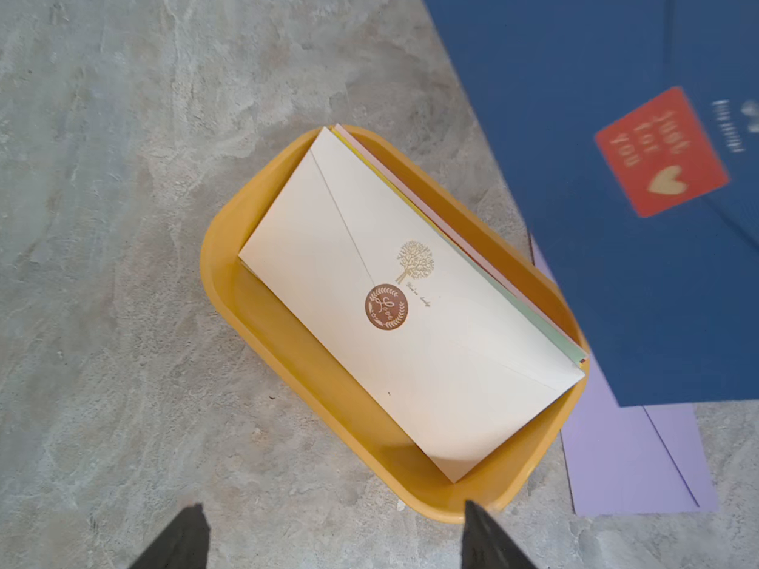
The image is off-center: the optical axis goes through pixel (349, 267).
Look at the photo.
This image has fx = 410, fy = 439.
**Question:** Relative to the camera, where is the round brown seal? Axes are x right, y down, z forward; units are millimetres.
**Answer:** (34, 13, 283)

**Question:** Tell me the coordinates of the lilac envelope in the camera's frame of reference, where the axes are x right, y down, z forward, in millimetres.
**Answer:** (225, 123, 304)

